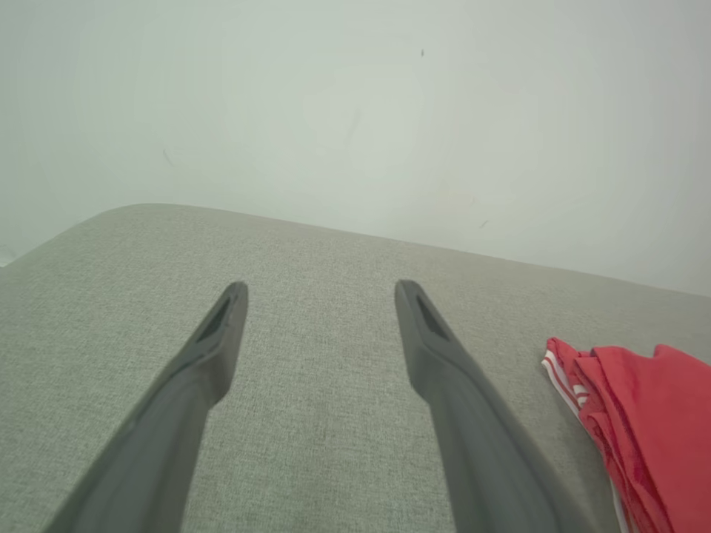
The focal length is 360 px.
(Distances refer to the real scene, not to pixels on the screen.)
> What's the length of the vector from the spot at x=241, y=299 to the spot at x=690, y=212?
Roughly 34.0in
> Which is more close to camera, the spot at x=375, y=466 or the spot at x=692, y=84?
The spot at x=375, y=466
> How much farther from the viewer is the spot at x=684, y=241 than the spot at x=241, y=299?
Roughly 23.8in
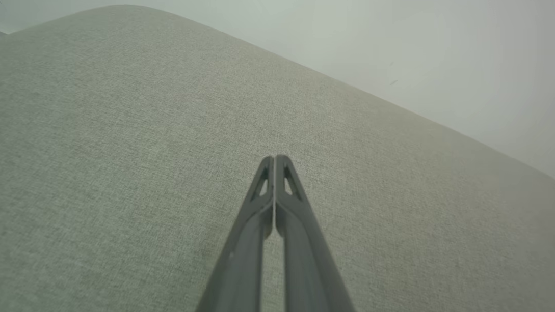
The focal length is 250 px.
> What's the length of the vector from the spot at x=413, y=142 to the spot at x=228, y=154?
Roughly 10.4in
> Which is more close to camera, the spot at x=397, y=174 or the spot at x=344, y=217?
The spot at x=344, y=217
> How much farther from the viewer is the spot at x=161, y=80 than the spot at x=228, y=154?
Roughly 1.6in
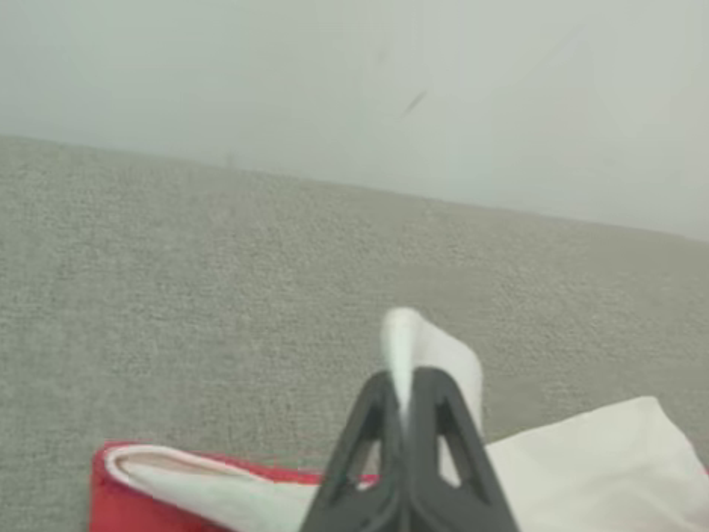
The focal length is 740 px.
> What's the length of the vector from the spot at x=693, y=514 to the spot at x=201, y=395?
Roughly 5.5in
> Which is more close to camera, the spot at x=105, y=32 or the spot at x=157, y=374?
The spot at x=157, y=374
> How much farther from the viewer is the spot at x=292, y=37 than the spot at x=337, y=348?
Roughly 9.5in
